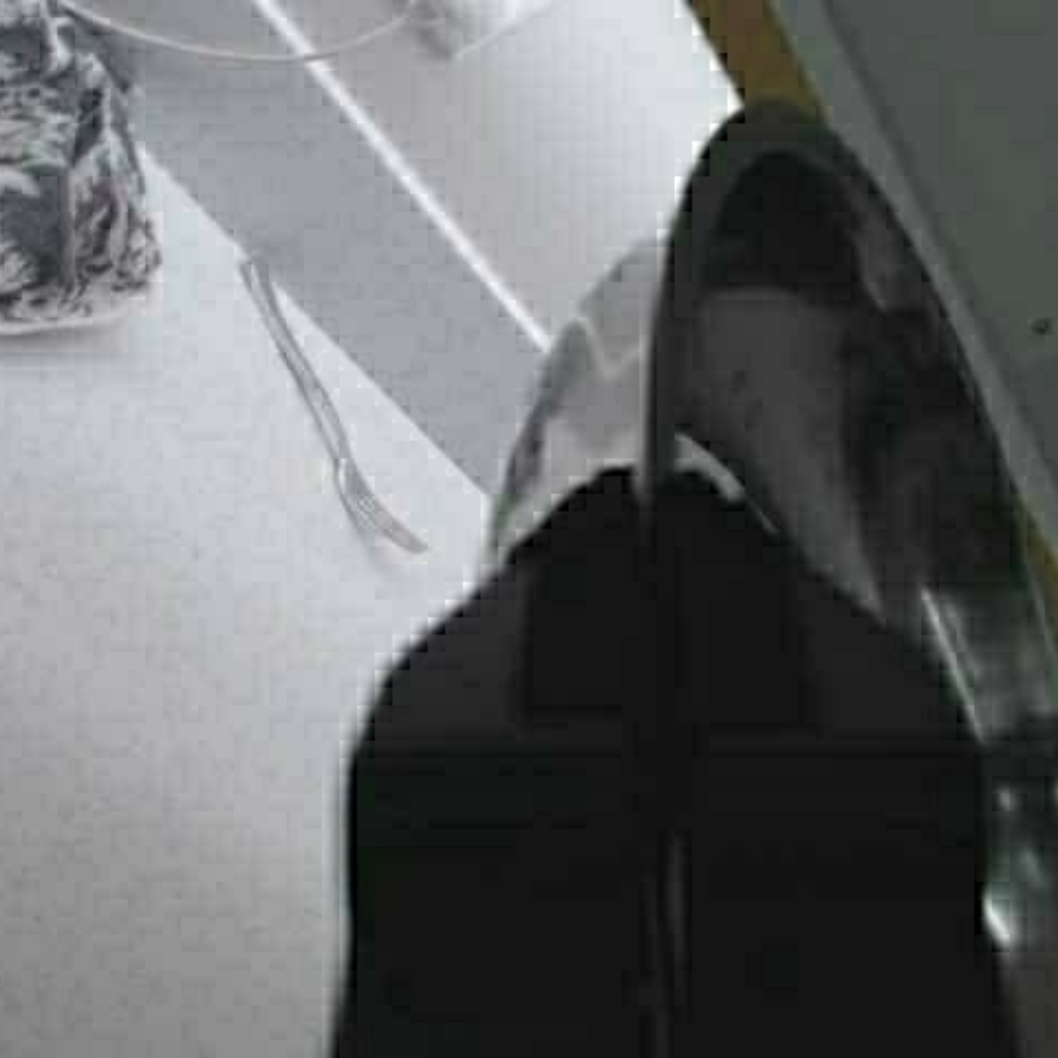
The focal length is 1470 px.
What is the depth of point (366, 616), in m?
0.707
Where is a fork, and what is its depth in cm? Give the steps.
Pixel: (371, 516)
Edge pixels: (240, 273), (395, 542)
Span in pixels = sqrt((395 - 240)**2 + (542 - 273)**2) = 310 px
True span ~ 15.2 cm
Distance from the camera = focal length * true span / span in pixels = 1470 * 15.2 / 310 = 72.1 cm
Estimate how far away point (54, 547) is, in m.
0.533
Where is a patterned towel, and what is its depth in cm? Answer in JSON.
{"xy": [71, 247], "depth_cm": 57.8}
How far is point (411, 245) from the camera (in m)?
0.786
